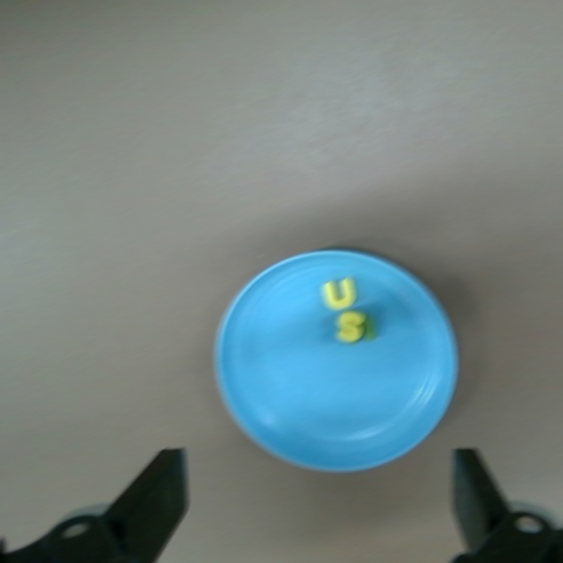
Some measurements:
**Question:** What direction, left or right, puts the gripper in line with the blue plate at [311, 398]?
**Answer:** Left.

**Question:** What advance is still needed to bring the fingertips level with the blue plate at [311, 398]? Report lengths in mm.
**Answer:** 234 mm.

